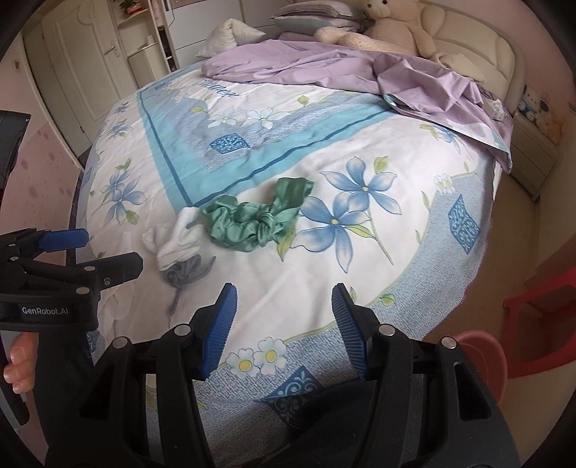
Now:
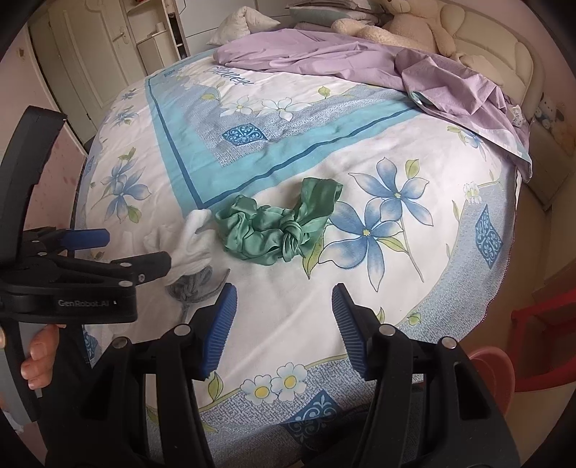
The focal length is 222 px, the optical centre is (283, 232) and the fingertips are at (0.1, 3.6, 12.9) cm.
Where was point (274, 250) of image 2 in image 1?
[252, 237]
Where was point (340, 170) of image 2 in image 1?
[312, 170]
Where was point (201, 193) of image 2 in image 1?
[191, 196]
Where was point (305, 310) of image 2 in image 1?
[280, 288]
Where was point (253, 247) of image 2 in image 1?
[234, 235]
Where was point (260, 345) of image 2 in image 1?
[241, 321]
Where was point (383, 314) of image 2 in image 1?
[354, 293]
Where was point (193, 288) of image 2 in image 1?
[184, 272]
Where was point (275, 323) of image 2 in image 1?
[254, 300]
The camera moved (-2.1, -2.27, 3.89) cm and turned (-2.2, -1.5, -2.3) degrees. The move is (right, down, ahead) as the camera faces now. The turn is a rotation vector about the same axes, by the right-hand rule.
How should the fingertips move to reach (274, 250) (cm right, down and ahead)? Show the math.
In image 1: (252, 237)
Lens distortion: small
With the camera's turn undone = (252, 237) rotated by (2.2, 1.5, 2.3) degrees = (258, 227)
Shift in y = 227 - 250 = -23 px
Pixels from centre = 227 - 232 = -5 px
Depth = (focal length * move down - pixels from centre * move ahead) / shift = (222 * (-2.27) - (-5) * 3.89) / (-23) = (-503.94 - (-19.45)) / (-23) = -484.49 / (-23) = 21.1 cm
Right of the camera = (x - centre x) * depth / focal length = (274 - 283) * 21.1 / 222 = -0.9 cm
Down from the camera = (y - centre y) * depth / focal length = (250 - 232) * 21.1 / 222 = 1.7 cm
Offset = (right, down, depth) - fingertips = (-0.9, 1.7, 21.1) - (0.1, 3.6, 12.9) = (-1.0, -1.9, 8.2) cm
If I closed now, would that point be between the fingertips? no
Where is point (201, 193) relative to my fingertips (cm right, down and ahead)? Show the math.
In image 1: (191, 196)
Lens distortion: small
With the camera's turn undone = (191, 196) rotated by (2.2, 1.5, 2.3) degrees = (199, 184)
Shift in y = 184 - 193 = -9 px, too small to triangulate
Depth by eye ~ 30.7 cm
Right of the camera ~ -12.1 cm
Down from the camera ~ -5.7 cm
Offset = (right, down, depth) - fingertips = (-12.1, -5.7, 30.7) - (0.1, 3.6, 12.9) = (-12.2, -9.3, 17.8) cm
If I closed now, would that point be between the fingertips? no
